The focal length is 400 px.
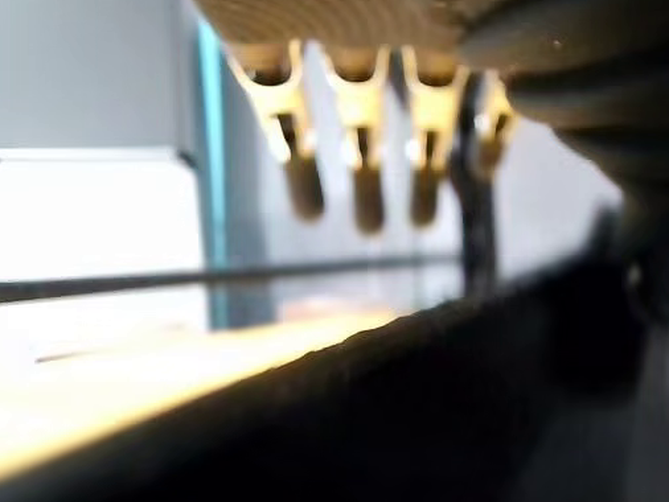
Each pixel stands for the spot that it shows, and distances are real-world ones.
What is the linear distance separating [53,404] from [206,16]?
0.300ft

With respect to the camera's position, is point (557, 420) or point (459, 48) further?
point (557, 420)

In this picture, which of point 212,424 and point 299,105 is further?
point 299,105

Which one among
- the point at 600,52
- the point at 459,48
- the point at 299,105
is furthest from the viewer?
the point at 299,105

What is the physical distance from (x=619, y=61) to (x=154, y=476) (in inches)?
3.99

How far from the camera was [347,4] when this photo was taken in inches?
3.15

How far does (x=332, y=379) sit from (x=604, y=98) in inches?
2.94

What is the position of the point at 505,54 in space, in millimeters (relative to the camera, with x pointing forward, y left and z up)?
(71, -32, 37)

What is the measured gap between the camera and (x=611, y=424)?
118 mm

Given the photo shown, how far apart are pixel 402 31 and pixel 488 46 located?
2.1 cm

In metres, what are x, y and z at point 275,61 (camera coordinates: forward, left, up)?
(0.103, 0.014, 0.048)

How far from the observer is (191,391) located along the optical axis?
0.282 ft

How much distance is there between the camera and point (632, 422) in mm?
119

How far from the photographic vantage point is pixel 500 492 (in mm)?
95

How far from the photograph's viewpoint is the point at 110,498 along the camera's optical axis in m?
0.072

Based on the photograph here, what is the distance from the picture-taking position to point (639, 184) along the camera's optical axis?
7.8cm

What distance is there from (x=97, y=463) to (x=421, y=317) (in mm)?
71

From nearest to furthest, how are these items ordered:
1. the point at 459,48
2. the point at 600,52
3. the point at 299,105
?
the point at 600,52 < the point at 459,48 < the point at 299,105

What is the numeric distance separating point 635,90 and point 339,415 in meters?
0.086

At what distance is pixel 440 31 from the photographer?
0.080 metres

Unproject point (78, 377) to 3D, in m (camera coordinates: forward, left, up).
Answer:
(0.150, 0.087, -0.043)

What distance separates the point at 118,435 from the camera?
7.1cm

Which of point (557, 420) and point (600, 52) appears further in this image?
point (557, 420)
